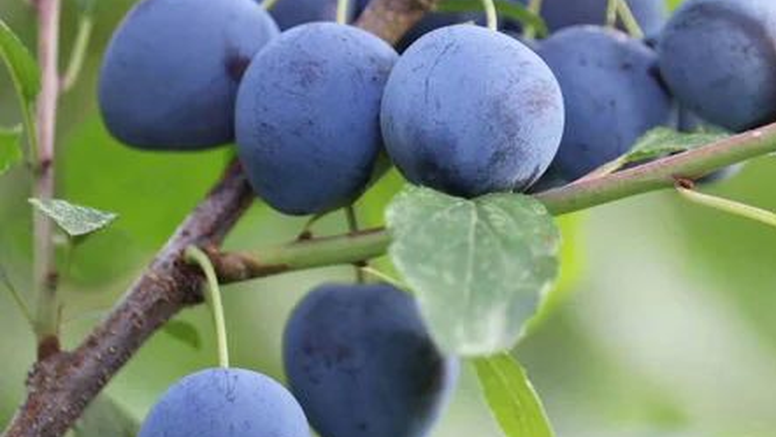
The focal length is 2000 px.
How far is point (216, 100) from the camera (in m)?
0.319
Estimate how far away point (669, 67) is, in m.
0.327
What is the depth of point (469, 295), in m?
0.252
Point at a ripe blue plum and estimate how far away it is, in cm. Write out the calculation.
Position in the image: (313, 116)
Opposite edges: (285, 211), (339, 25)
Apparent span = √((339 - 285)² + (211 - 25)²) = 194 px
Actual span ≈ 2.9 cm
Depth = focal length · actual span / apparent span = 2000 · 2.9 / 194 = 29.9 cm
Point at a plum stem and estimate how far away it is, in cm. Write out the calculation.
Position in the image: (213, 300)
Opposite edges: (197, 248), (229, 367)
Apparent span = √((229 - 197)² + (367 - 248)²) = 123 px
Actual span ≈ 1.8 cm
Depth = focal length · actual span / apparent span = 2000 · 1.8 / 123 = 29.3 cm
